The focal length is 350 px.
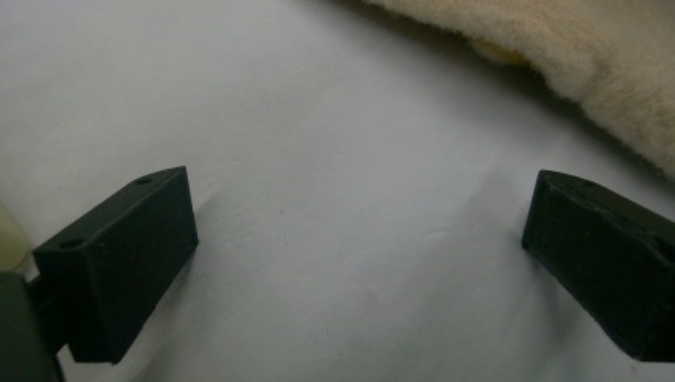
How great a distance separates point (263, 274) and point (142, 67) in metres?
0.087

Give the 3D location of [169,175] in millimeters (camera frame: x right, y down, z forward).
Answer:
(-37, -3, 77)

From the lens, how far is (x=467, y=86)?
0.122 metres

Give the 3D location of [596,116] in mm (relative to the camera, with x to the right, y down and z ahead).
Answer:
(83, -24, 110)

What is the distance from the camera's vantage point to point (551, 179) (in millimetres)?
79

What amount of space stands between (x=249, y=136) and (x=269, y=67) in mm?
29

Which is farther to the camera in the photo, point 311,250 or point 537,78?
point 537,78

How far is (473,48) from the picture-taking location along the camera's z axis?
0.421 feet

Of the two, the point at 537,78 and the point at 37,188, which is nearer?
the point at 37,188

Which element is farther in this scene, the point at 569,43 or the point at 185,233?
the point at 569,43

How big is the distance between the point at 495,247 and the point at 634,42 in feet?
0.262

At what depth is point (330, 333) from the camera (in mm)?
88

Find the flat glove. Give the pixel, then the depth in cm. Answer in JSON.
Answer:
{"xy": [588, 54], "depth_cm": 10.4}

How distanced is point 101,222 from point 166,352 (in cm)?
4.3

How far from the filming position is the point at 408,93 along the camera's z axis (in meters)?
0.121

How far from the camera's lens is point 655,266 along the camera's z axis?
0.183 ft

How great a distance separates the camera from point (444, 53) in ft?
0.423

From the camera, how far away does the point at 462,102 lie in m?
0.119
